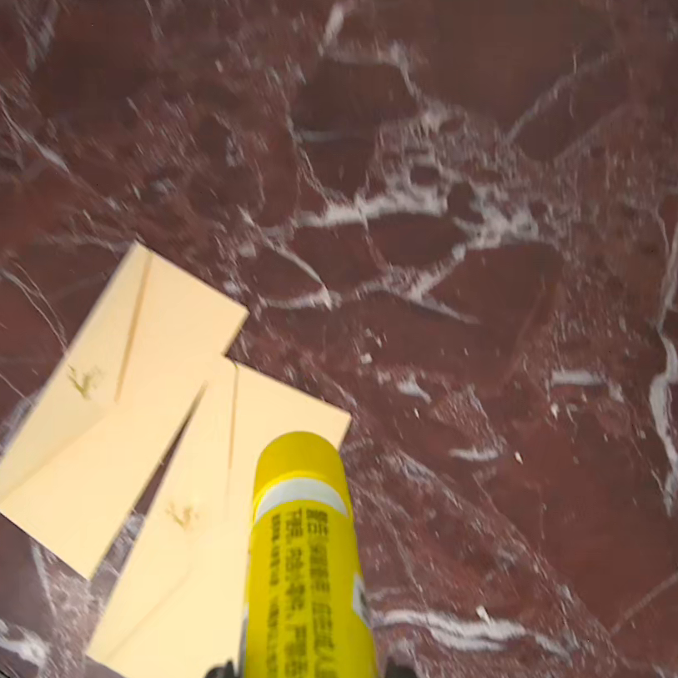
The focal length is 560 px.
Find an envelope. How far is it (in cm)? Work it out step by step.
Location: (82, 456)
Opposite edges: (53, 374), (169, 445)
Apparent size = sqrt((169 - 53)^2 + (445 - 374)^2) = 136 px
True size ≈ 11.0 cm
Depth = focal length * true size / apparent size = 560 * 11.0 / 136 = 45.3 cm
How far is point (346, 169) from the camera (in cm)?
45.0
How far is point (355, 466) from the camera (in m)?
0.404
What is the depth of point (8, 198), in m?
0.483
